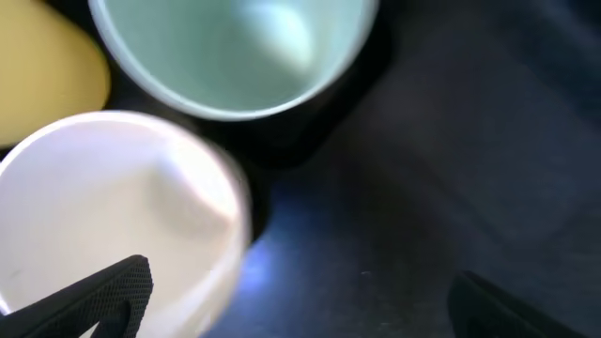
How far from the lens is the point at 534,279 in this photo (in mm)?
180

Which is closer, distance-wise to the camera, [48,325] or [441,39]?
[48,325]

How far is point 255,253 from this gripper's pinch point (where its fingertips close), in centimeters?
8.0

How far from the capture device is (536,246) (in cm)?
17.8

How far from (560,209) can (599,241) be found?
0.101 feet

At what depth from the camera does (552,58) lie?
0.163 meters

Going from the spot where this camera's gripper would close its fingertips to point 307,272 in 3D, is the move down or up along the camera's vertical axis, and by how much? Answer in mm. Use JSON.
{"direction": "down", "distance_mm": 23}

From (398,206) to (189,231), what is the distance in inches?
4.56

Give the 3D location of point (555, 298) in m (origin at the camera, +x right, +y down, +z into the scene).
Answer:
(0.153, 0.075, 0.182)

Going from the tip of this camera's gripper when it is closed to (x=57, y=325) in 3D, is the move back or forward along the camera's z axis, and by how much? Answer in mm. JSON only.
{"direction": "back", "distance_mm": 36}

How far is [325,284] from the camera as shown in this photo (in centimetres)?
17.7

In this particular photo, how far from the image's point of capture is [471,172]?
17.1 cm

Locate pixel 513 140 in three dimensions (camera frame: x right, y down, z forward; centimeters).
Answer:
(11.8, -1.8, 16.9)

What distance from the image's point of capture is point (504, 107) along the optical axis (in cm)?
16.6

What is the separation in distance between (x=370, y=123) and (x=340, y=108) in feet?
0.060

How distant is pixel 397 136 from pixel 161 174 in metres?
0.128

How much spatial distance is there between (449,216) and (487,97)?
6.8 cm

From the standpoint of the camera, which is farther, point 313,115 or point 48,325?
point 313,115

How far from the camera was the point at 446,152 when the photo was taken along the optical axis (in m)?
0.168

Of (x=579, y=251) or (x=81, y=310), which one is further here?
(x=579, y=251)

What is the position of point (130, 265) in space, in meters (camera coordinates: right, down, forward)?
(-0.048, 0.027, 0.088)

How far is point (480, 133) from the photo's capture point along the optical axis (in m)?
0.167

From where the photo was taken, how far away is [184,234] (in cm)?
16.6

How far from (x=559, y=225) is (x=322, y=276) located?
140 millimetres

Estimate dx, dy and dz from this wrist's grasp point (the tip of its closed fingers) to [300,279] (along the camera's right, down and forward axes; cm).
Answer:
(0.0, 2.7, 7.8)
